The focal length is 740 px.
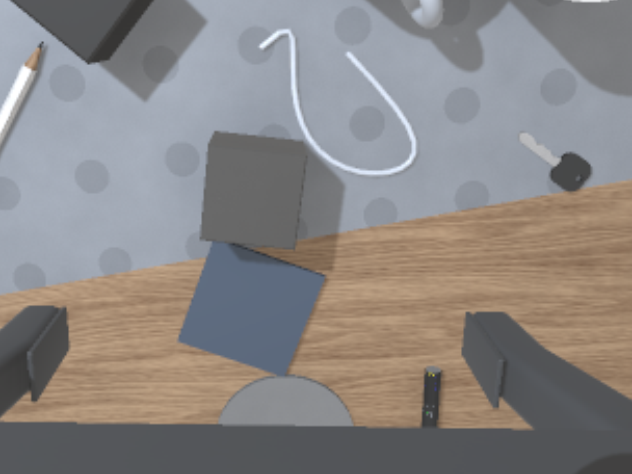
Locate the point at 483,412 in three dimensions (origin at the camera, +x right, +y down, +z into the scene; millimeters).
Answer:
(110, 116, 493)

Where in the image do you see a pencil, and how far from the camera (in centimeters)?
(1, 127), 41.4 centimeters

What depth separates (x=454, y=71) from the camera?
431mm

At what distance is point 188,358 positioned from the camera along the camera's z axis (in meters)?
0.47

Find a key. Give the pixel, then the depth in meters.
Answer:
[562,165], 0.447 meters

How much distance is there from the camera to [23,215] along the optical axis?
43.7 cm

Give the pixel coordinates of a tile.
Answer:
(250, 306)

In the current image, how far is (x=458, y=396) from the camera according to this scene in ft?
1.60

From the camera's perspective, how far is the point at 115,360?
46.7 cm

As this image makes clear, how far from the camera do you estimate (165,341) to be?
466 millimetres

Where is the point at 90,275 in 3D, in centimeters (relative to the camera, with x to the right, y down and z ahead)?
(-14.1, 2.4, 45.0)

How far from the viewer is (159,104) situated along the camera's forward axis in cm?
42.5

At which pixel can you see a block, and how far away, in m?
(252, 190), 0.389 m

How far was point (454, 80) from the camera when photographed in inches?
17.02
